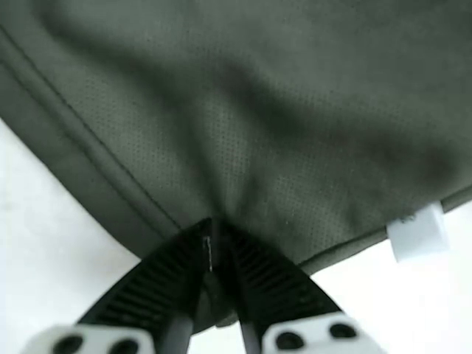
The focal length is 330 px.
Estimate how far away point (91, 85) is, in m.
0.11
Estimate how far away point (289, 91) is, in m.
0.11
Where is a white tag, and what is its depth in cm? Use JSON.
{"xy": [416, 231], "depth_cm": 11.3}
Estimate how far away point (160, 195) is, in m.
0.12
